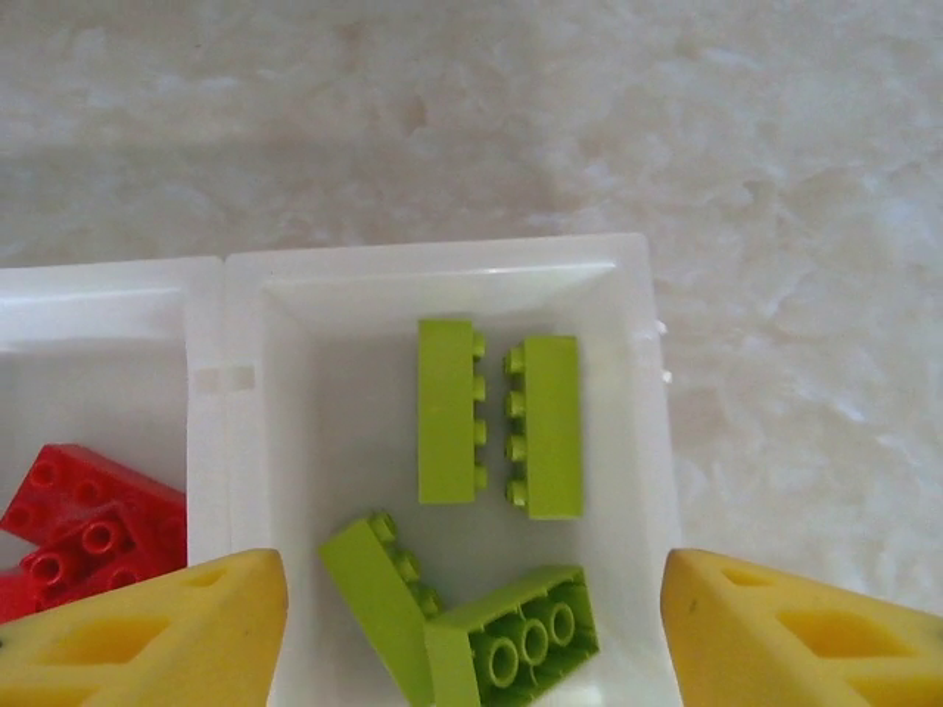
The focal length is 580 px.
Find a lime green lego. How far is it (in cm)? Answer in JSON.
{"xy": [374, 575], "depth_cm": 19.1}
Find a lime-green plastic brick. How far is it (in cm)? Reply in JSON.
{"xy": [506, 647], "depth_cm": 17.8}
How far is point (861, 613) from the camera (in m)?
0.07
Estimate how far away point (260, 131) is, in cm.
24.9
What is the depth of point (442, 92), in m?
0.26
